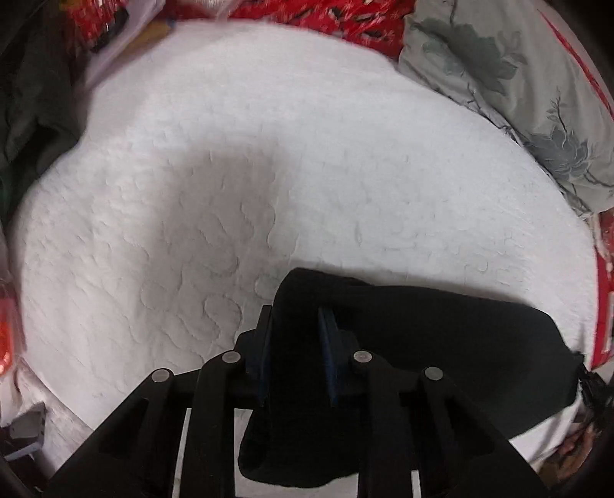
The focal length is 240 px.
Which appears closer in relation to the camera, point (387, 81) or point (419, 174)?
point (419, 174)

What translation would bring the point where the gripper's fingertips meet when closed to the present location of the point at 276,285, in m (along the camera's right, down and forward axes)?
(-0.011, -0.016, 0.001)

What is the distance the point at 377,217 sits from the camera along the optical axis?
0.151 meters

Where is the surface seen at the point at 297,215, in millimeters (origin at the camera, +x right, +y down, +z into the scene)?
(0, -22, 144)

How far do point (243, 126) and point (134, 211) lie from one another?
10.4cm

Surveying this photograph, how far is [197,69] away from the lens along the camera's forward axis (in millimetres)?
191

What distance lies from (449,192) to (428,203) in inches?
1.27

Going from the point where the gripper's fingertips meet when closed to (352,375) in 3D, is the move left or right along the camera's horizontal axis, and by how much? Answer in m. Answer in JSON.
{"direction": "right", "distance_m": 0.019}

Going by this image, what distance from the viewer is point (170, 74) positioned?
18.8cm

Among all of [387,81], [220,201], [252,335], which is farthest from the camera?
[387,81]

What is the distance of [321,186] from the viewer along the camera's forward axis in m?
0.152

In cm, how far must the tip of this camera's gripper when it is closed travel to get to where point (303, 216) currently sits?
5.9

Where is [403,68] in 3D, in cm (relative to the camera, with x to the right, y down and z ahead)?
(15.3, -26.5, 23.8)

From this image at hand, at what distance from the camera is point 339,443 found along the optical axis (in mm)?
100

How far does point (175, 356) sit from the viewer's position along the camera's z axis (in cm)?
11.3

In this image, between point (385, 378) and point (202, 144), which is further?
point (202, 144)

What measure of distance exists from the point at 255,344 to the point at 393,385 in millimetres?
53

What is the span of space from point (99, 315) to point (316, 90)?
0.257 meters

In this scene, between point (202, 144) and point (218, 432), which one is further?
point (202, 144)

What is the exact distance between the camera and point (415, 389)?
6.1 cm

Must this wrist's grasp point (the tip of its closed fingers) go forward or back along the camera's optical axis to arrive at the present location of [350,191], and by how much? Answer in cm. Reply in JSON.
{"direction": "forward", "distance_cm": 2.4}

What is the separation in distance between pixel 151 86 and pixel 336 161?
0.232 meters

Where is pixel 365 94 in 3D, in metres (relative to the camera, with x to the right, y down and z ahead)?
(0.069, -0.159, 0.193)

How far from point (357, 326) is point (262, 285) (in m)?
0.057

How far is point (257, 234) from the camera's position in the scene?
138 mm

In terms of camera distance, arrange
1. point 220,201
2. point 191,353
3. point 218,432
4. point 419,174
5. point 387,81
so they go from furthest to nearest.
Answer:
point 387,81
point 419,174
point 220,201
point 191,353
point 218,432

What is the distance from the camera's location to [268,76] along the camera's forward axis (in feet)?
0.625
